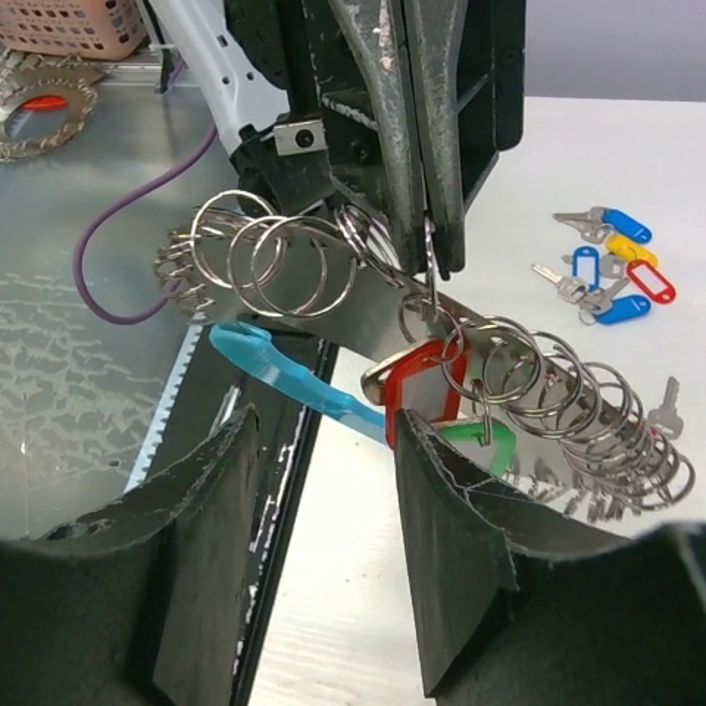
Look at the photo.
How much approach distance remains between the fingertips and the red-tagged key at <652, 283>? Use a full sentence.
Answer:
The forward offset of the red-tagged key at <652, 283> from the gripper's fingertips along the approach axis is 27.7 cm.
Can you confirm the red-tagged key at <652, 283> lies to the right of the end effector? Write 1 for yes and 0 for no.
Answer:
1
